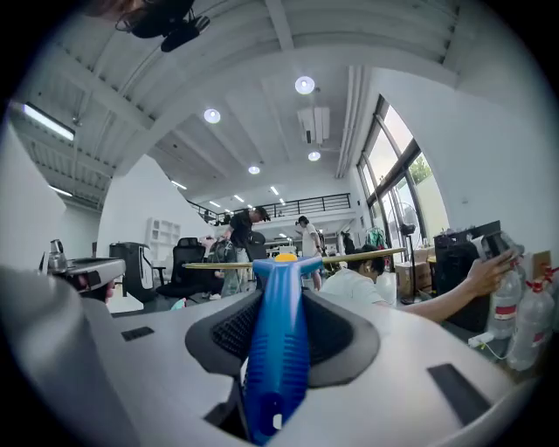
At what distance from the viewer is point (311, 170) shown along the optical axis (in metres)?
6.237

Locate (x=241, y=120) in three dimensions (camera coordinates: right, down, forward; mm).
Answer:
(-1541, -3880, 3940)

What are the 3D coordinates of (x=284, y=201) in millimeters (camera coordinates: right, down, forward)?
(35, -1249, 6579)

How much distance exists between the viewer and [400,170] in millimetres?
2388

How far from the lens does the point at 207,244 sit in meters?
3.720

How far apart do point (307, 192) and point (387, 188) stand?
3.665 metres

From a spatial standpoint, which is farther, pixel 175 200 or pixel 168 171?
pixel 168 171

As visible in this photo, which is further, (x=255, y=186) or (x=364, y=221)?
(x=255, y=186)

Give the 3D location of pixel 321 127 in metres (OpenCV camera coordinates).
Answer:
(1.339, -3.476, 3.896)

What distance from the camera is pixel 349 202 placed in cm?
576.4

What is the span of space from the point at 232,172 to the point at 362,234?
712.5 centimetres

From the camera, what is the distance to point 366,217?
14.969 ft

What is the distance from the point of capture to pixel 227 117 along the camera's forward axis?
3.753 metres

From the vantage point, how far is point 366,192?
4.642 m

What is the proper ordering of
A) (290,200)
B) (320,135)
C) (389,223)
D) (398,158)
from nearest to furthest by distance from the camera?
(398,158) < (389,223) < (320,135) < (290,200)

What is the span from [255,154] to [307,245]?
525.6cm

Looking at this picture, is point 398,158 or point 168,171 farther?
point 168,171

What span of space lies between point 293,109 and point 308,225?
409.5 centimetres

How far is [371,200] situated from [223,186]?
739.4cm

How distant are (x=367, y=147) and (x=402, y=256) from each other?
3819mm

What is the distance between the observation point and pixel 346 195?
19.139 feet

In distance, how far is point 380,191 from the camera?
3.529m

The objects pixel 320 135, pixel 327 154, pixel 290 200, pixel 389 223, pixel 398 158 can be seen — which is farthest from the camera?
pixel 290 200
